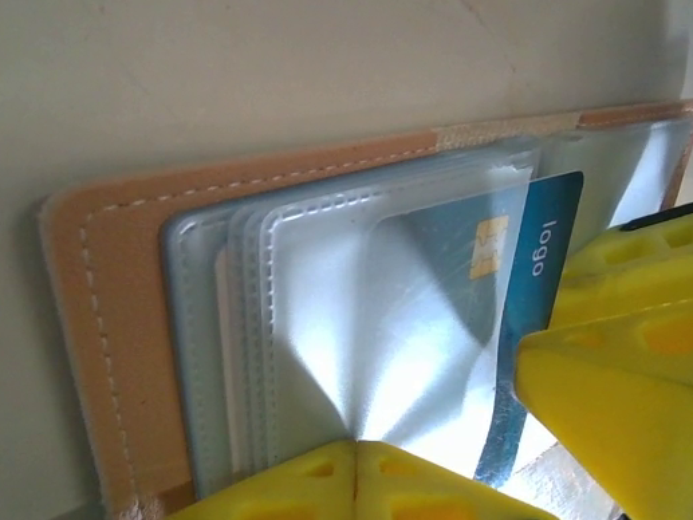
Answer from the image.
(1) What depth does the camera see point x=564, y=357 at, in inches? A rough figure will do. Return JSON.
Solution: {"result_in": 4}
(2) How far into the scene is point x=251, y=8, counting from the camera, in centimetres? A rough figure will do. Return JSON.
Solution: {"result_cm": 6}
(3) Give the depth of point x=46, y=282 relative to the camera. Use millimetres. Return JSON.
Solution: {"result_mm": 61}
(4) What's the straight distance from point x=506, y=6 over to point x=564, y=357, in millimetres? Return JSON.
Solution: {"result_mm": 61}
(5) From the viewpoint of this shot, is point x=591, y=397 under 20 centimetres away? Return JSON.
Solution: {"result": true}
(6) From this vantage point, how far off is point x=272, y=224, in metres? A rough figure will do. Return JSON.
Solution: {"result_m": 0.07}
